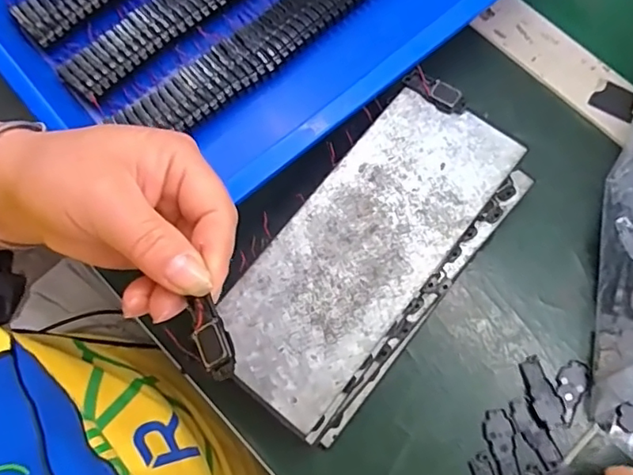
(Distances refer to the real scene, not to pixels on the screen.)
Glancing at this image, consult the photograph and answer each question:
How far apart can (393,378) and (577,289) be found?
4.89 inches

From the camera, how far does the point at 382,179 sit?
314 mm

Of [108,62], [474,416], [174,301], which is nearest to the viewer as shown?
[174,301]

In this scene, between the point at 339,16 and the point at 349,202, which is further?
the point at 339,16

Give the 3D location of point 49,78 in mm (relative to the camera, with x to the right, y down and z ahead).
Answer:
(-185, -110, 383)

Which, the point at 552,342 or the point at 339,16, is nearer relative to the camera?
the point at 552,342

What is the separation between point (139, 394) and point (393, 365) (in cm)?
15.8

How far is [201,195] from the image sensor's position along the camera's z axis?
9.22 inches

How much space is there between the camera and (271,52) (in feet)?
1.190

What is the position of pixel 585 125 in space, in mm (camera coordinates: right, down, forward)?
(178, -74, 366)

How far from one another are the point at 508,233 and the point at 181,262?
211 millimetres

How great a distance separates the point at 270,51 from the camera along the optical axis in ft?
1.191

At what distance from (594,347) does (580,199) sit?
0.092 m

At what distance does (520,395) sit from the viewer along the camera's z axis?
0.314 meters

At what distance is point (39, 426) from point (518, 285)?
0.875ft

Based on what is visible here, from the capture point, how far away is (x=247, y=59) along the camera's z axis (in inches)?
14.22

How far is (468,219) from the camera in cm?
30.4

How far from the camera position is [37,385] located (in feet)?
0.849

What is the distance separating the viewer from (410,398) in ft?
1.040

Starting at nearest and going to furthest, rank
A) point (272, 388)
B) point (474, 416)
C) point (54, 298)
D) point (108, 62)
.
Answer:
point (272, 388)
point (474, 416)
point (108, 62)
point (54, 298)

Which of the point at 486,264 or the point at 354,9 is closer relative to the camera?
the point at 486,264

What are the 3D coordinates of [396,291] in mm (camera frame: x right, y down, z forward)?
(42, 29, 295)

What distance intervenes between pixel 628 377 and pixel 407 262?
0.439ft
